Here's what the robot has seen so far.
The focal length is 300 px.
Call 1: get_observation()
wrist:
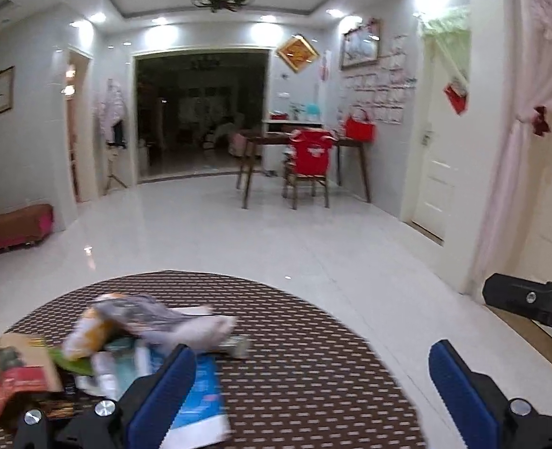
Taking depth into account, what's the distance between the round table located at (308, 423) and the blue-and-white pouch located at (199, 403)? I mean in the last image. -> 9.7 cm
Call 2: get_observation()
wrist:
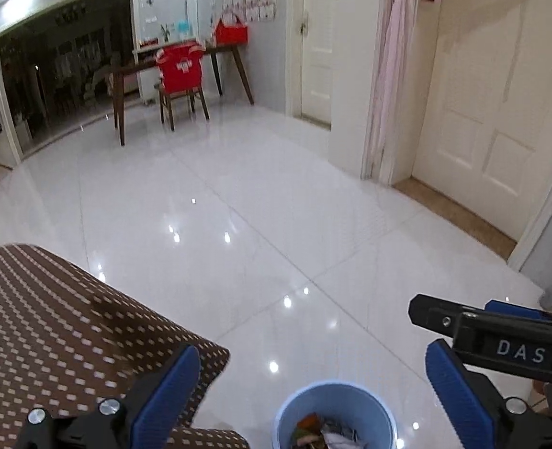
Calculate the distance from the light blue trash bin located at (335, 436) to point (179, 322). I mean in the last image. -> 66.8 cm
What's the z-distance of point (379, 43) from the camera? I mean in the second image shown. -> 118.5 cm
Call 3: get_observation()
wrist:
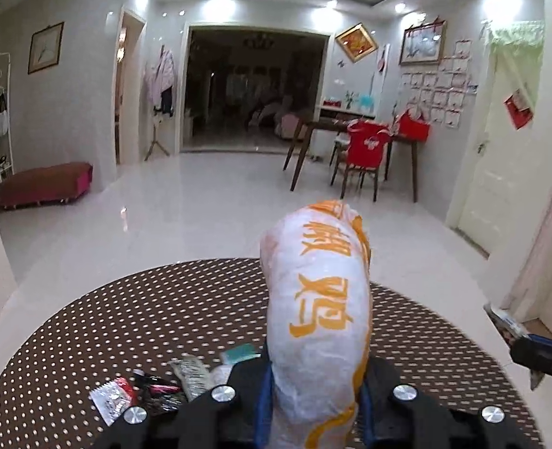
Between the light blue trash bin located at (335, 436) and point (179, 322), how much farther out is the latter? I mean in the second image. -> 44.0 cm
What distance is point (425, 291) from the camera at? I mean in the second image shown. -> 102.3 cm
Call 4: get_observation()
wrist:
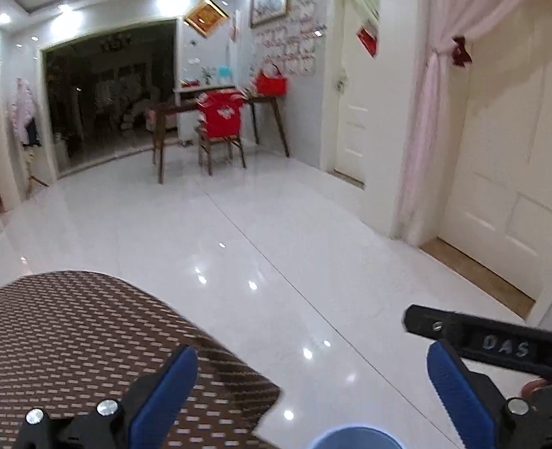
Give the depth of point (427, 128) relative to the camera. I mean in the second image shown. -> 148.6 cm
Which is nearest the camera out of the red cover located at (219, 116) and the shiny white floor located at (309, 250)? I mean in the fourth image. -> the shiny white floor
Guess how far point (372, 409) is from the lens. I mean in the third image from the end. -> 49.9 cm
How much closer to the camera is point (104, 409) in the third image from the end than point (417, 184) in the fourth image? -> 140.5 cm
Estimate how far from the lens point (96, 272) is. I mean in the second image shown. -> 120.0 cm
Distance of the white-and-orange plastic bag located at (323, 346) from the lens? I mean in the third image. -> 8.1 cm
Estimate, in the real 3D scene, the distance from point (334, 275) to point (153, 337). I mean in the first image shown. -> 166.6 cm
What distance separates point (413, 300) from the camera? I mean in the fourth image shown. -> 124.2 cm
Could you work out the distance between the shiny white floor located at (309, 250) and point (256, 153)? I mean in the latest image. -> 218.5 cm
